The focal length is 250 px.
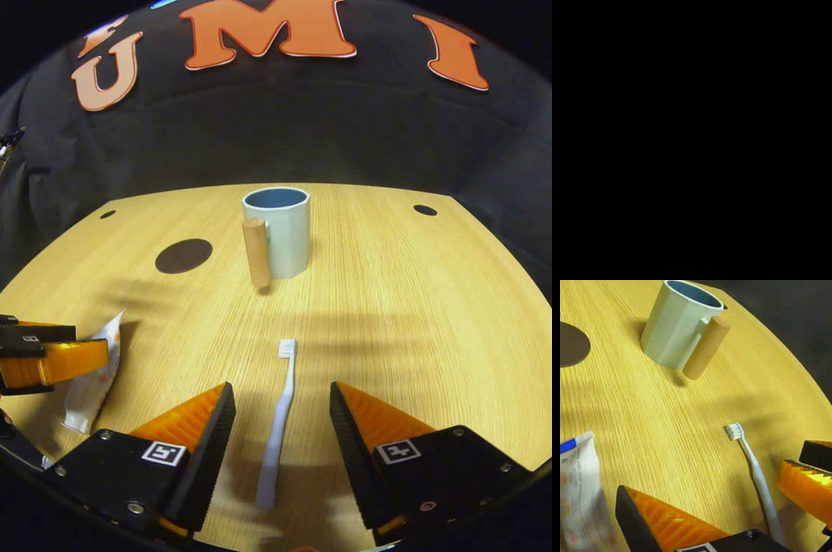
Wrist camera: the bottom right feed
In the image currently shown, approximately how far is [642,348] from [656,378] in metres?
0.057

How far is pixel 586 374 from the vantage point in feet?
0.767

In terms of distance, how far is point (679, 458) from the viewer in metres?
0.236

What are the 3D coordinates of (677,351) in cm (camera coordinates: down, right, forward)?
(-8.6, -2.0, 29.2)

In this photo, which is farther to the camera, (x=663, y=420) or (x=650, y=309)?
(x=650, y=309)

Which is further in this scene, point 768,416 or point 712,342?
point 768,416

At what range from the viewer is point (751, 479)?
27.6 centimetres

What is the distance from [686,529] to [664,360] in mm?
238

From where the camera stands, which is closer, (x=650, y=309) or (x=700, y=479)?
(x=700, y=479)

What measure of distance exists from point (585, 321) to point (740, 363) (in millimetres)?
267

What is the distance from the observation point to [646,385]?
0.885ft

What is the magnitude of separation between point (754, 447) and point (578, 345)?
0.259 meters

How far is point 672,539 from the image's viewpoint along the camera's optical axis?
0.342ft

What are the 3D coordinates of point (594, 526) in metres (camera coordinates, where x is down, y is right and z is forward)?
(0.081, -0.054, 0.135)

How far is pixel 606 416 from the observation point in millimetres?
216

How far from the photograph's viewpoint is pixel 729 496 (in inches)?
9.64

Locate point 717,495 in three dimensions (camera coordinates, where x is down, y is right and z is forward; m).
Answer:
(0.085, 0.029, 0.237)

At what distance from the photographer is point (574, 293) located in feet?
1.082

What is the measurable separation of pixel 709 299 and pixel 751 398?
0.166m

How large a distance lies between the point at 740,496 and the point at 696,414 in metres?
0.114

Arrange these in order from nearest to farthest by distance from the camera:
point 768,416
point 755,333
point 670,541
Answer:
point 670,541, point 768,416, point 755,333

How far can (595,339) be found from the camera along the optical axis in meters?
0.278

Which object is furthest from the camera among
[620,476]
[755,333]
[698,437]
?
[755,333]
